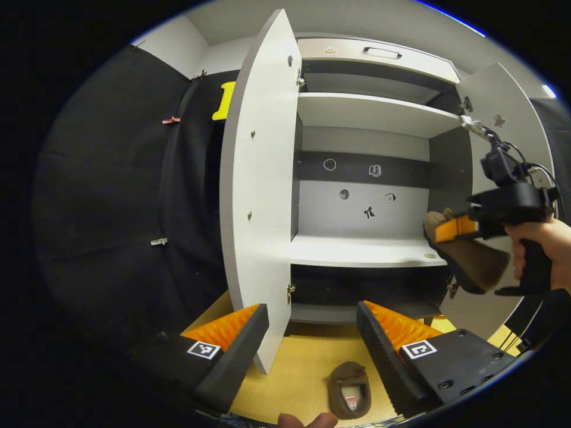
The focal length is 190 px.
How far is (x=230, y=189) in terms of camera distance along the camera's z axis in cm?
16.7

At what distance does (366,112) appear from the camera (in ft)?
1.448

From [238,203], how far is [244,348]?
141 millimetres

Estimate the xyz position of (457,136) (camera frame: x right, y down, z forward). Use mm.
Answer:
(501, -274, 344)

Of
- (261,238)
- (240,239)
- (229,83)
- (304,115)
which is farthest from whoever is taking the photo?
(229,83)

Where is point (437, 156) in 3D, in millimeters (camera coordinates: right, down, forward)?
(531, -241, 488)

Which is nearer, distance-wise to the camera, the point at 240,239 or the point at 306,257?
the point at 240,239

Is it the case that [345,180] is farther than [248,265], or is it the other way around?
[345,180]

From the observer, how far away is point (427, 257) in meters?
0.383

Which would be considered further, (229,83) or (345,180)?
(229,83)

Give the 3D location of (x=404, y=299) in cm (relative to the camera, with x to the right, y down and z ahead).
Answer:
(36.0, 30.8, 44.9)

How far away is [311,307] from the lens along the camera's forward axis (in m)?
0.478

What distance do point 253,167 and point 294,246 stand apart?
344 mm

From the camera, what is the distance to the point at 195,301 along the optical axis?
0.930 meters

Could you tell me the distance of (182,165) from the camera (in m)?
0.878

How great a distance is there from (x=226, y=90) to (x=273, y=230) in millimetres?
1060

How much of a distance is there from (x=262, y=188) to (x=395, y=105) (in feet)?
1.405

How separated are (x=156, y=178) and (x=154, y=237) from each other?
333mm

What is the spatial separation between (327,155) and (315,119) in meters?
0.159

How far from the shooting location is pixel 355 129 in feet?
1.987

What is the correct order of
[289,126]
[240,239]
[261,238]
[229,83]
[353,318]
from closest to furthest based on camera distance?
1. [240,239]
2. [261,238]
3. [289,126]
4. [353,318]
5. [229,83]

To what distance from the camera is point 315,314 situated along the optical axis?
17.49 inches

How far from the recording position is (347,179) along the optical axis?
2.107 feet
